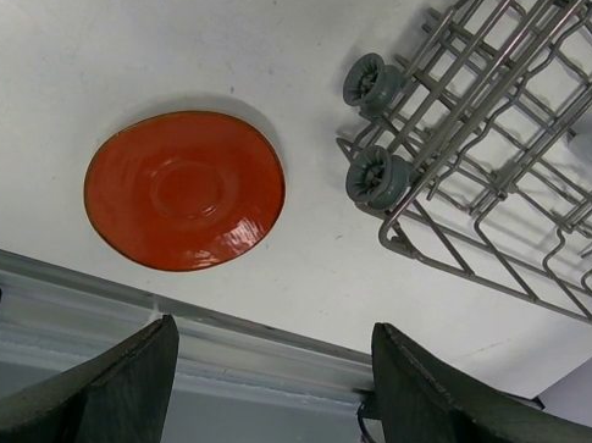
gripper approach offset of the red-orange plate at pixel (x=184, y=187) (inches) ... 5.8
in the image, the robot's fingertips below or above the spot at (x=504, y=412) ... above
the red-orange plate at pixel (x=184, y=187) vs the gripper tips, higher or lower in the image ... higher
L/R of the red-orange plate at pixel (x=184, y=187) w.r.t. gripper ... left
